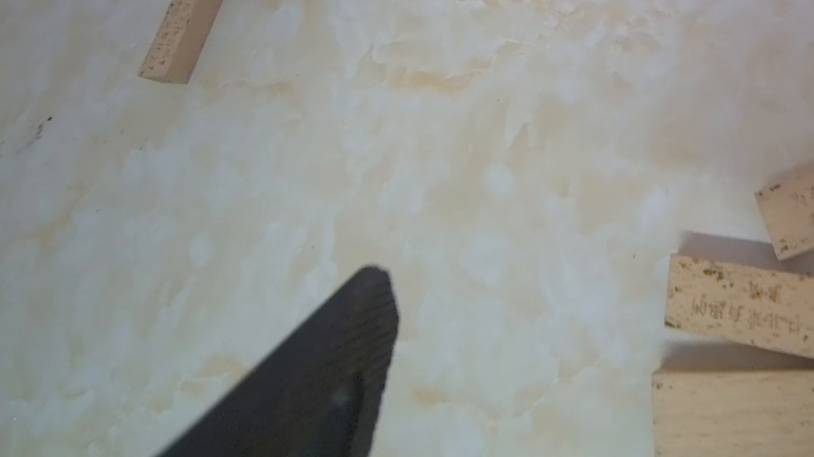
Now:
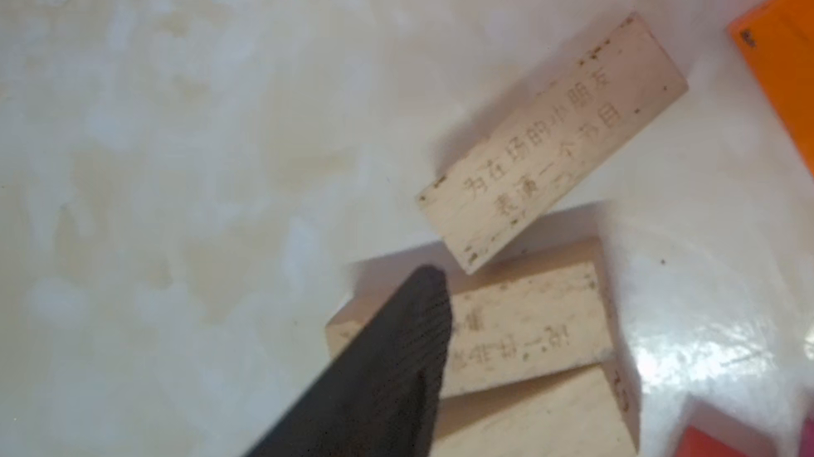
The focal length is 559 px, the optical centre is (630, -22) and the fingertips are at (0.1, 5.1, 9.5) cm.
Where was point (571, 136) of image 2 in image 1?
out of view
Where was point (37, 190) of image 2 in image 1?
[515, 109]
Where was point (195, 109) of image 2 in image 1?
[619, 95]
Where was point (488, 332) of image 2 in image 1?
[782, 306]
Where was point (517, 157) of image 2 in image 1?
out of view
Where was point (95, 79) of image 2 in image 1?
[570, 58]
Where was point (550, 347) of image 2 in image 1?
out of view
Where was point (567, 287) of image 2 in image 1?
out of view
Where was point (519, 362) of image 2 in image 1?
[799, 340]
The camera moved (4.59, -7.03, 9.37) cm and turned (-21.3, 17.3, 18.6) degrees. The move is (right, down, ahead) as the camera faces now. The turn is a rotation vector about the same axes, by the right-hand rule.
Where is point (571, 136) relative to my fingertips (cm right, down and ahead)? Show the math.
In image 1: out of view, so can't triangulate
Depth by eye ≈ 14.8 cm
Right of the camera ≈ -1.6 cm
Down from the camera ≈ 3.9 cm
Offset = (right, down, depth) − fingertips = (-1.6, 3.9, 14.8) − (0.1, 5.1, 9.5) = (-1.7, -1.2, 5.3) cm
Between the fingers? no
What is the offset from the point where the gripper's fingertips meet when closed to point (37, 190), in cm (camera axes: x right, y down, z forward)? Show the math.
In image 1: (515, 109)
Lens distortion: small
Without the rotation = (515, 109) rotated by (21.3, -17.3, -18.6) degrees = (349, -36)
Parallax in x = 349 − 37 = 312 px
Pixels from centre = 349 − 630 = -281 px
Depth = (focal length × move right − pixels from centre × move ahead) / parallax = (559 × 4.59 − (-281) × 9.37) / 312 = (2565.81 − (-2632.97)) / 312 = 5198.78 / 312 = 16.7 cm
Right of the camera ≈ -17.8 cm
Down from the camera ≈ 5.9 cm
Offset = (right, down, depth) − fingertips = (-17.8, 5.9, 16.7) − (0.1, 5.1, 9.5) = (-17.9, 0.8, 7.2) cm
Between the fingers? no
